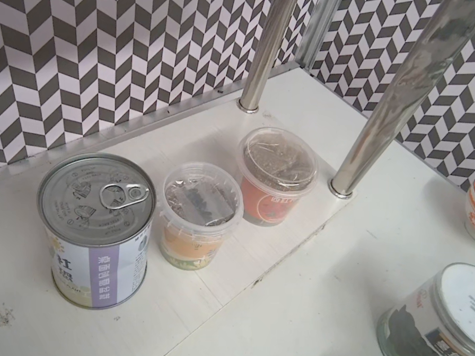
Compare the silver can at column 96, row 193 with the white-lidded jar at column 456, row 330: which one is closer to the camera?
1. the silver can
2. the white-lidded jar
1
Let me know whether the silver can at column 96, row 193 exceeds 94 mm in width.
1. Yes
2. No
2
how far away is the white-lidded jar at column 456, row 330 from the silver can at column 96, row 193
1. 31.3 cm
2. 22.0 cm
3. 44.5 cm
1
